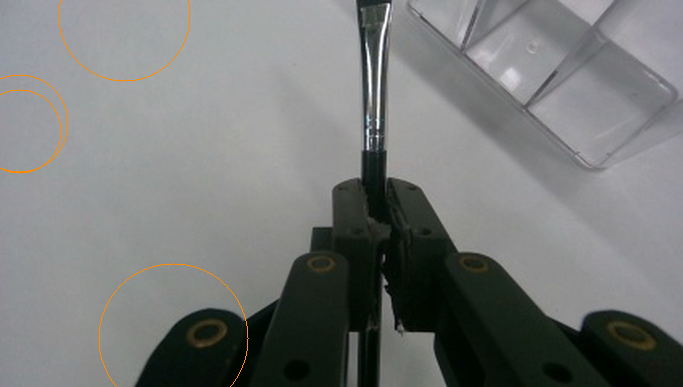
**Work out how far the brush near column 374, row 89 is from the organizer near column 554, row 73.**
11.9 cm

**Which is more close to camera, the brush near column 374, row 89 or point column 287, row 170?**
the brush near column 374, row 89

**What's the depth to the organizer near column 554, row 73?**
16.2 cm

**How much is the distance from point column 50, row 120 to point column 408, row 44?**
19.3 cm

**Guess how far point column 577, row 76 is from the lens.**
16.4 cm

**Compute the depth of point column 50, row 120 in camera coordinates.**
18.6 cm

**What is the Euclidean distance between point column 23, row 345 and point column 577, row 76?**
28.2 cm

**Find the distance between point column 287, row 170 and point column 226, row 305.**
6.6 cm

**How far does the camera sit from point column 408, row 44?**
17.9 cm

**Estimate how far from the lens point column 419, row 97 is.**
17.0 cm

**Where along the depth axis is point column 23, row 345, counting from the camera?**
15.6 cm

